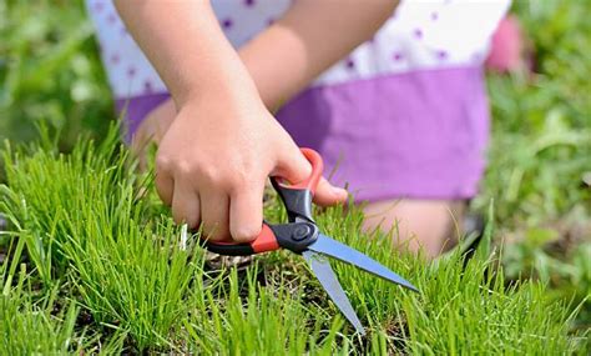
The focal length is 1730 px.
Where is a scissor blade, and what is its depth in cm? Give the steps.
Position in the image: (357, 260)
Endpoints: (316, 241), (418, 290)
Size in pixels = sqrt((418 - 316)^2 + (290 - 241)^2) = 113 px
True size ≈ 6.5 cm
Depth = focal length * true size / size in pixels = 1730 * 6.5 / 113 = 99.5 cm
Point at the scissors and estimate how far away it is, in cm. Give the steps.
Position in the image: (309, 241)
Endpoints: (272, 184), (417, 291)
Size in pixels = sqrt((417 - 272)^2 + (291 - 184)^2) = 180 px
True size ≈ 10.6 cm
Depth = focal length * true size / size in pixels = 1730 * 10.6 / 180 = 101.9 cm
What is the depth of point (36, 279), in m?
1.027
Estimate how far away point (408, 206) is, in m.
1.493
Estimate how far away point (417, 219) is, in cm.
148.1
